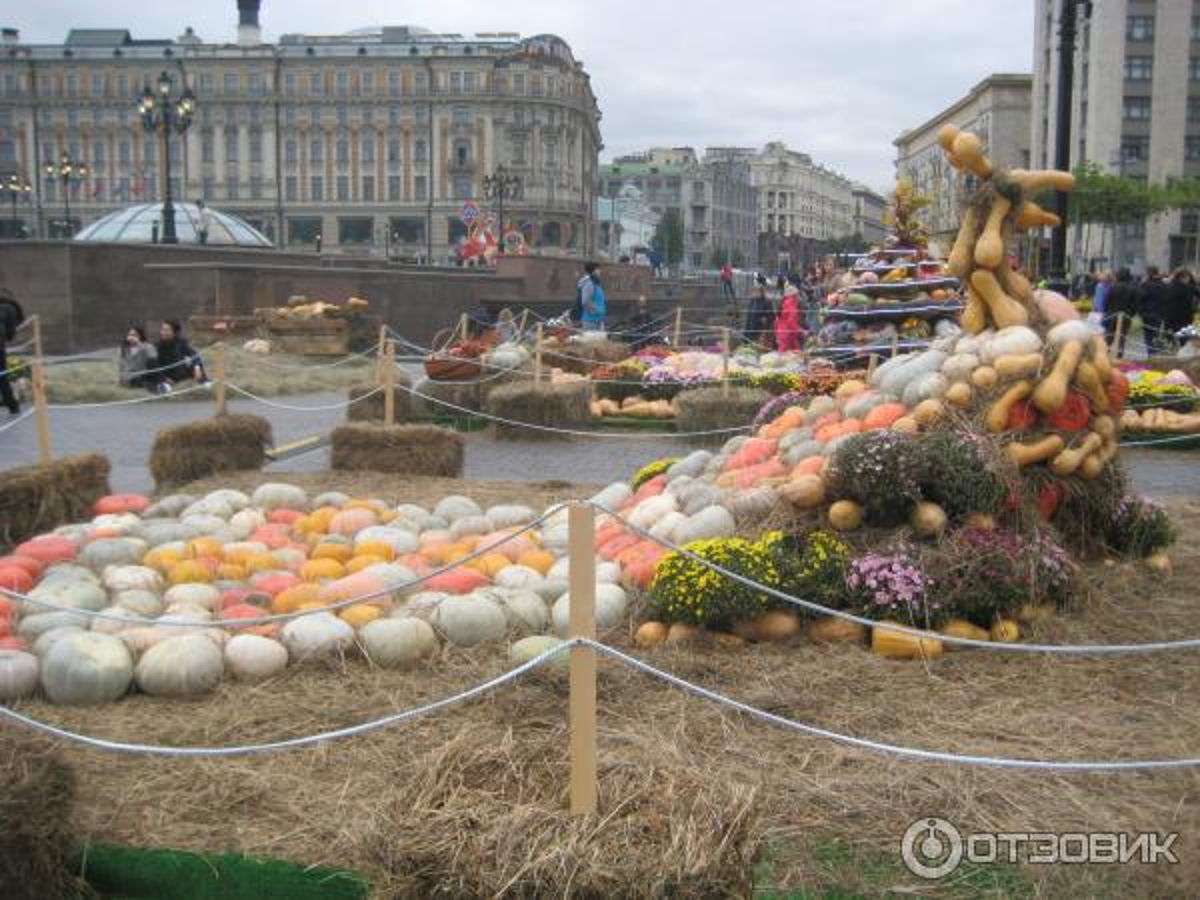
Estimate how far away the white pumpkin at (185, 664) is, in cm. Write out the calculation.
Edge pixels: (135, 664), (224, 664)
True size ≈ 38.4 cm
Size in the image = 224 − 135 = 89 px
Focal length ≈ 1320 px
Depth = focal length × true size / size in the image = 1320 × 38.4 / 89 = 569.5 cm
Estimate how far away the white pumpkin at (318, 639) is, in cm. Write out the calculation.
Edge pixels: (283, 644), (354, 629)
True size ≈ 32.7 cm
Size in the image = √((354 − 283)² + (644 − 629)²) = 73 px
Depth = focal length × true size / size in the image = 1320 × 32.7 / 73 = 591.3 cm
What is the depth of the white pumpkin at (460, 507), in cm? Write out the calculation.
Edge pixels: (432, 515), (478, 503)
True size ≈ 31.5 cm
Size in the image = √((478 − 432)² + (515 − 503)²) = 48 px
Depth = focal length × true size / size in the image = 1320 × 31.5 / 48 = 866.2 cm
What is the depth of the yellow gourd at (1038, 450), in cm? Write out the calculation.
Edge pixels: (1007, 454), (1064, 444)
True size ≈ 30.7 cm
Size in the image = √((1064 − 1007)² + (454 − 444)²) = 58 px
Depth = focal length × true size / size in the image = 1320 × 30.7 / 58 = 698.7 cm
